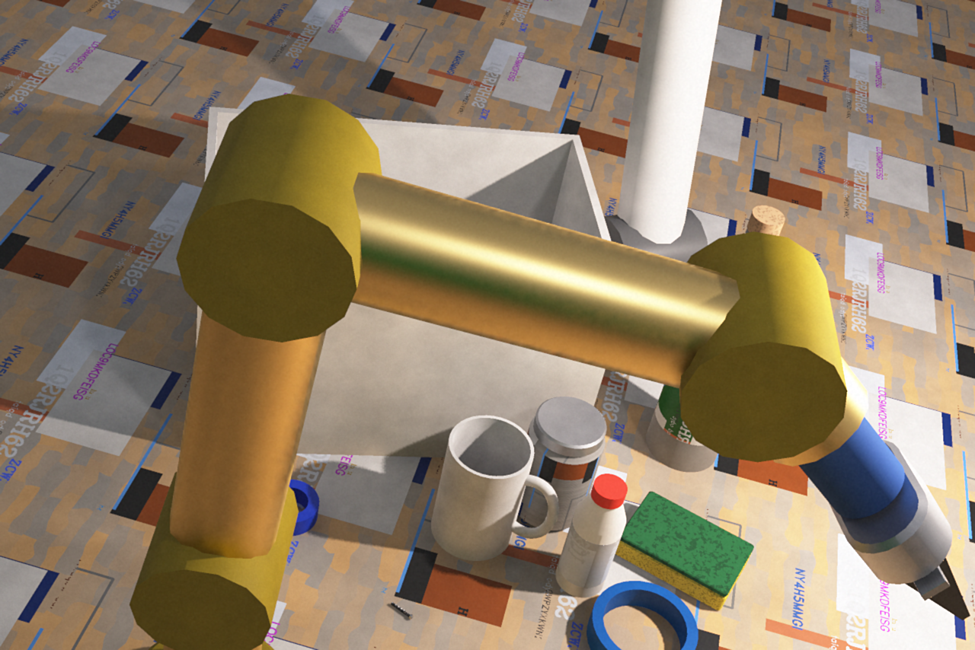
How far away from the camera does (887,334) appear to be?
1.595 m

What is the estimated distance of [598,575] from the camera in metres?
1.202

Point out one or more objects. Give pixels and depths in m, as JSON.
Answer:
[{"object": "jar", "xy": [563, 457], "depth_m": 1.206}, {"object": "sponge", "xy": [684, 549], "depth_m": 1.247}]

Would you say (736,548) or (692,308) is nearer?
(692,308)

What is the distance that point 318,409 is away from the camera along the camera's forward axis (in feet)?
4.121

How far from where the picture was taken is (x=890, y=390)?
1517 millimetres

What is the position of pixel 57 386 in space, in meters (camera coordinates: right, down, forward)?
(-0.421, 0.060, 1.307)

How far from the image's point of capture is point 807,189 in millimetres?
1808

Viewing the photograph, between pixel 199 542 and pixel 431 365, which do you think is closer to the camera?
pixel 199 542

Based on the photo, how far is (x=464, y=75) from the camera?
1.882 m

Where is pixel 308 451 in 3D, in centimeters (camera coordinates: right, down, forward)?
(-17.3, 12.3, 129.3)

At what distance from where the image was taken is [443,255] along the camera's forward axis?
0.729 m

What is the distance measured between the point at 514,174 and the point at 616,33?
723 mm

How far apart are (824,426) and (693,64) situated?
0.628 m

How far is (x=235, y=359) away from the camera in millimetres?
769

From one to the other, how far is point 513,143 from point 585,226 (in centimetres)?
12.9

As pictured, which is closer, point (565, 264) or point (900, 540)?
point (565, 264)

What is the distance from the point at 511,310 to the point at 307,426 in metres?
0.567
